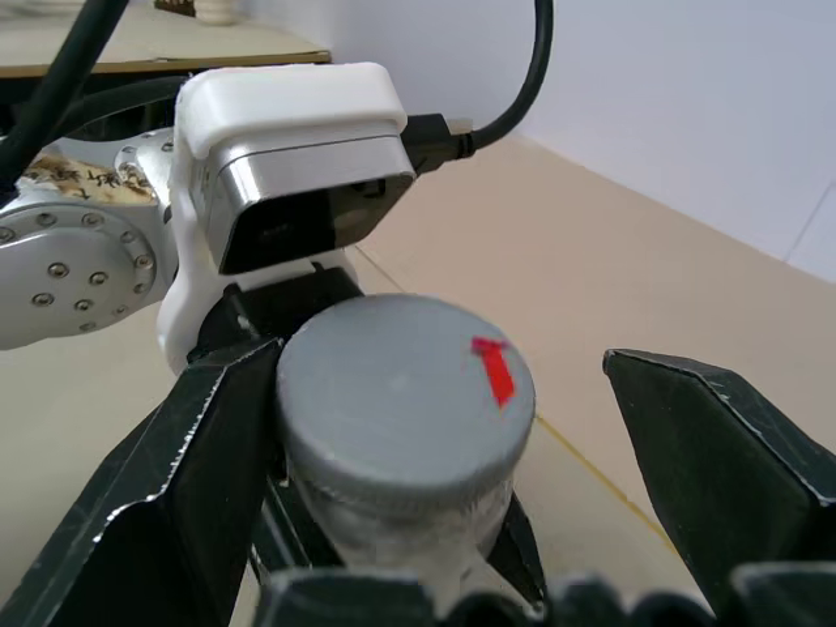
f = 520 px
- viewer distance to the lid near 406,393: 3.5 in.
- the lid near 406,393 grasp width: 1.8 in.
